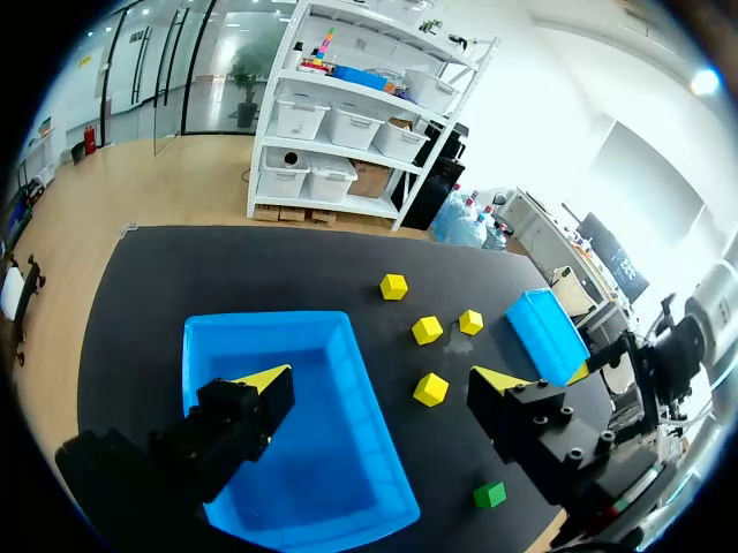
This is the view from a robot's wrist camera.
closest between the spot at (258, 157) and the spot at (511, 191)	The spot at (258, 157).
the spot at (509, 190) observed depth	8.6 feet.
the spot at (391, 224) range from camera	6.3 feet.
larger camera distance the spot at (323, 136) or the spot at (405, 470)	The spot at (323, 136).
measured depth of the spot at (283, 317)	0.7 feet.
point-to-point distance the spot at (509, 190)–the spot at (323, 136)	7.9 feet.
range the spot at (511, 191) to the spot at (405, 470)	10.6 feet.
